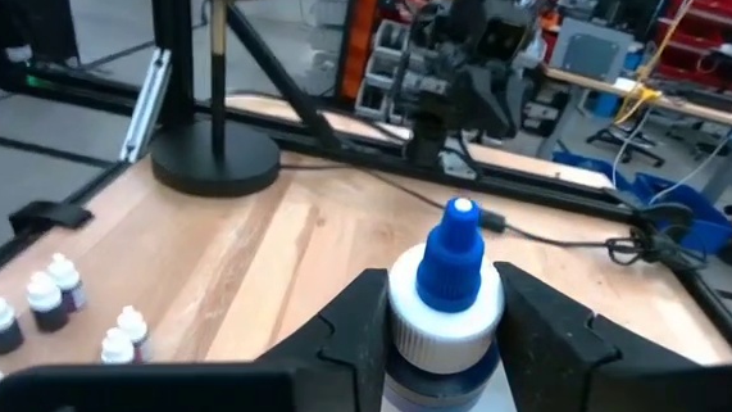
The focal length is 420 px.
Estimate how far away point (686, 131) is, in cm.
381.5
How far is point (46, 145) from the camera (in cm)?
189.2
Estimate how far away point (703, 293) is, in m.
0.52
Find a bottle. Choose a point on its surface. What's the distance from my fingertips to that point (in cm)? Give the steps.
Where the fingertips would meet: at (441, 278), depth: about 10.9 cm
Bottle: at (63, 271), depth: about 30.3 cm
Forward = object depth - fingertip depth = 30.3 - 10.9 = 19.4 cm
Right of the fingertips: about -25.9 cm
Down from the fingertips: about 2.8 cm
Distance = sqrt(forward^2 + right^2 + down^2) = sqrt(19.4^2 + (-25.9)^2 + 2.8^2) = 32.5 cm
